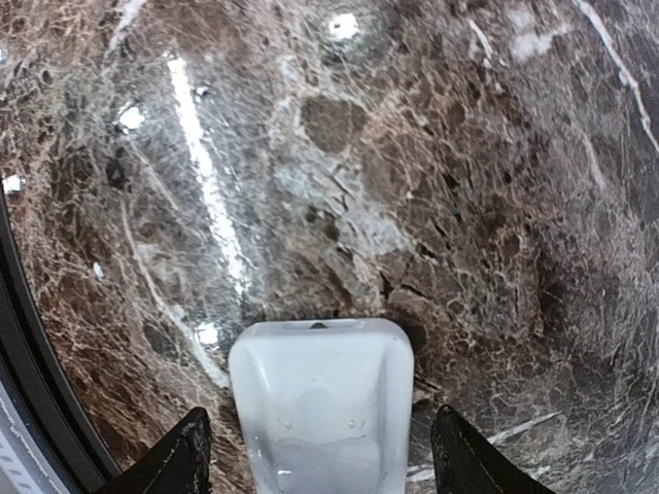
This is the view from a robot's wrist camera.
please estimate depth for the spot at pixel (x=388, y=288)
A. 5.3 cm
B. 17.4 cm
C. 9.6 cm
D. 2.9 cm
C
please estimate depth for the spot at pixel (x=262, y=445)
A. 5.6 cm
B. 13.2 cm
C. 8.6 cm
C
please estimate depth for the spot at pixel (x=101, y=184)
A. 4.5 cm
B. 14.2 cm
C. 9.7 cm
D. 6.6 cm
C
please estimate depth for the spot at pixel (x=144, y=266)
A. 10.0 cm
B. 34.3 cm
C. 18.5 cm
A
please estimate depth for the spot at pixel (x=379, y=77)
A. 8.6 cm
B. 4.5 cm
A
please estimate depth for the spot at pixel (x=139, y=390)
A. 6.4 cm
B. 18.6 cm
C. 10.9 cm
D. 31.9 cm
C
